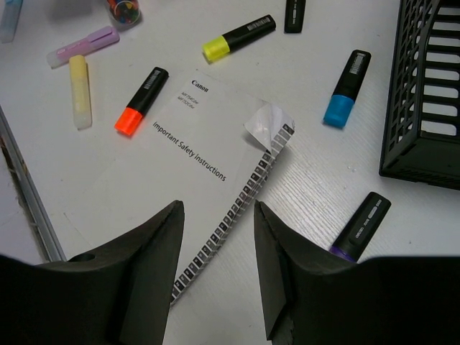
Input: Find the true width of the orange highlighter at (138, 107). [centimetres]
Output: 2.5 cm wide.
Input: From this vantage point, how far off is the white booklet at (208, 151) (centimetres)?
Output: That's 33.5 cm.
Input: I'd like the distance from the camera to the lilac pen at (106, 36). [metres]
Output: I'd estimate 0.426 m.
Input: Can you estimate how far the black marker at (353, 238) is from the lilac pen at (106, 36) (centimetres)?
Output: It's about 44.4 cm.
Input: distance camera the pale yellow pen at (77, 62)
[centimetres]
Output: The pale yellow pen at (77, 62) sits about 41.4 cm away.
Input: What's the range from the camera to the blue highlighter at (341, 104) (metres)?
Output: The depth is 0.325 m.
